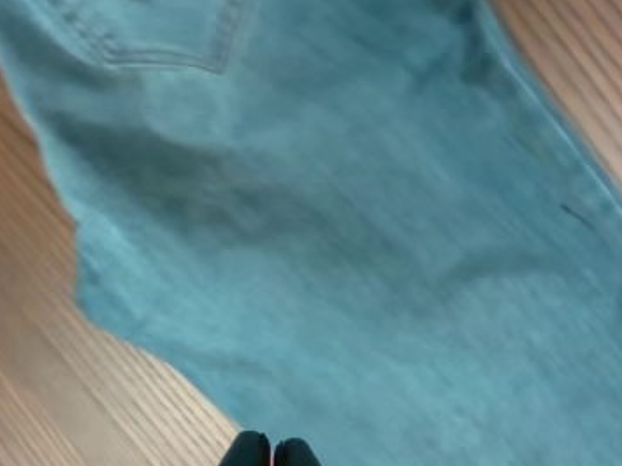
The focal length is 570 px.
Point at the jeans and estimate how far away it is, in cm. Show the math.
Location: (368, 247)
Edge pixels: (211, 397), (565, 123)
Apparent size = √((565 − 211)² + (397 − 123)²) = 448 px
Real size ≈ 23.4 cm
Depth = focal length × real size ÷ apparent size = 570 × 23.4 ÷ 448 = 29.8 cm
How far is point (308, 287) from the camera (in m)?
0.31
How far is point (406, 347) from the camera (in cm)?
30.2
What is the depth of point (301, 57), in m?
0.28
